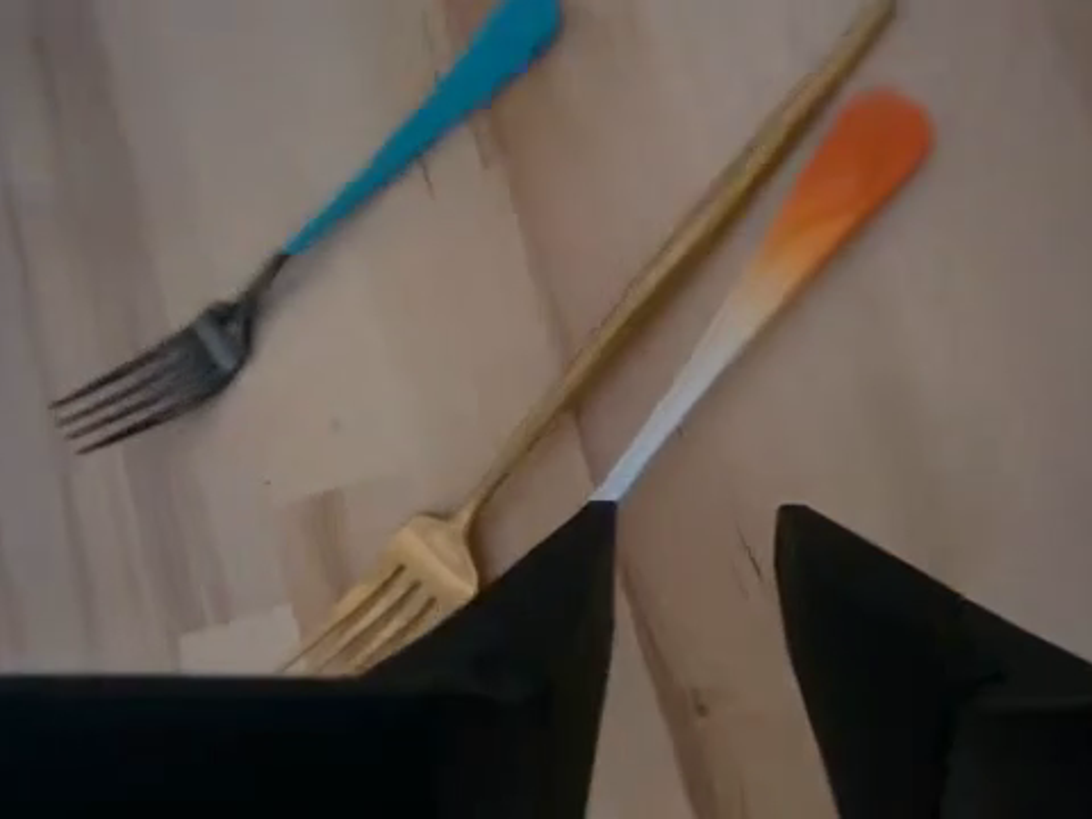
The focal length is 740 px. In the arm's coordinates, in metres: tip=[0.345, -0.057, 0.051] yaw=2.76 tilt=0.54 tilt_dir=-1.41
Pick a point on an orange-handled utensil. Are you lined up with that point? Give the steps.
Orange-handled utensil: at (786, 251)
Where the gripper would land: (766, 528)
Error right in the picture: about 0.007 m
Error up in the picture: about 0.060 m
Picture right, in the arm's axes = (cos(yaw), sin(yaw)) = (cos(2.76), sin(2.76)) = (-0.928, 0.372)
Picture up, in the arm's axes = (-sin(yaw), cos(yaw)) = (-0.372, -0.928)
Move = error right * picture right + error up * picture up = 0.007 * (-0.928, 0.372) + 0.060 * (-0.372, -0.928) = (-0.029, -0.053) m
Target = tip + move = (0.345, -0.057) + (-0.029, -0.053) = (0.316, -0.110) m
Length of the move = sqrt((-0.029)^2 + (-0.053)^2) = 0.060 m
Lined up (within 0.02 m)? 0.060 >= 0.02, so no
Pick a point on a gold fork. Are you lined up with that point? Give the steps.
Gold fork: at (617, 342)
Where the gripper would land: (766, 528)
Error right in the picture: about -0.034 m
Error up in the picture: about 0.044 m
Picture right, in the arm's axes = (cos(yaw), sin(yaw)) = (cos(2.76), sin(2.76)) = (-0.928, 0.372)
Picture up, in the arm's axes = (-sin(yaw), cos(yaw)) = (-0.372, -0.928)
Move = error right * picture right + error up * picture up = -0.034 * (-0.928, 0.372) + 0.044 * (-0.372, -0.928) = (0.015, -0.053) m
Target = tip + move = (0.345, -0.057) + (0.015, -0.053) = (0.360, -0.110) m
Length of the move = sqrt(0.015^2 + (-0.053)^2) = 0.055 m
Lined up (within 0.02 m)? 0.055 >= 0.02, so no
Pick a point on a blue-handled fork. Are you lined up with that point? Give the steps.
Blue-handled fork: at (310, 228)
Where the gripper would land: (766, 528)
Error right in the picture: about -0.116 m
Error up in the picture: about 0.077 m
Picture right, in the arm's axes = (cos(yaw), sin(yaw)) = (cos(2.76), sin(2.76)) = (-0.928, 0.372)
Picture up, in the arm's axes = (-sin(yaw), cos(yaw)) = (-0.372, -0.928)
Move = error right * picture right + error up * picture up = -0.116 * (-0.928, 0.372) + 0.077 * (-0.372, -0.928) = (0.079, -0.115) m
Target = tip + move = (0.345, -0.057) + (0.079, -0.115) = (0.424, -0.172) m
Length of the move = sqrt(0.079^2 + (-0.115)^2) = 0.140 m
Lined up (within 0.02 m)? 0.140 >= 0.02, so no
